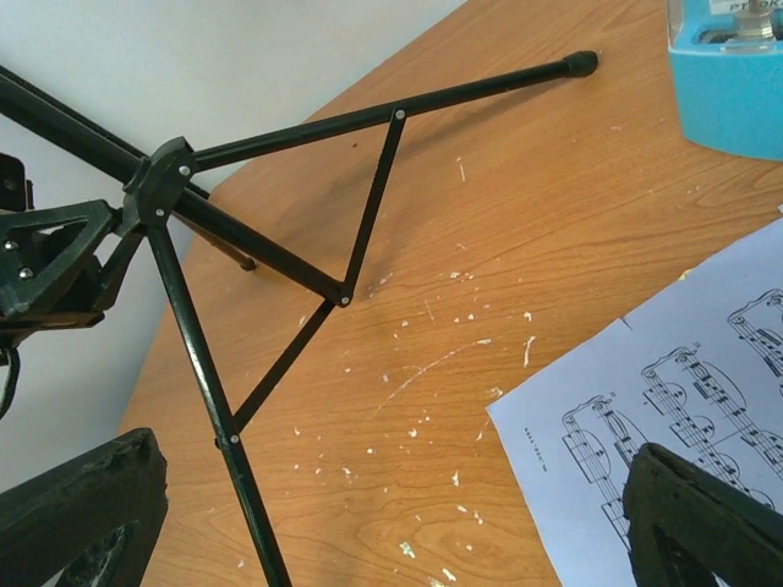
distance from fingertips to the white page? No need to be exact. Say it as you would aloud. One hundred eighty-eight millimetres.
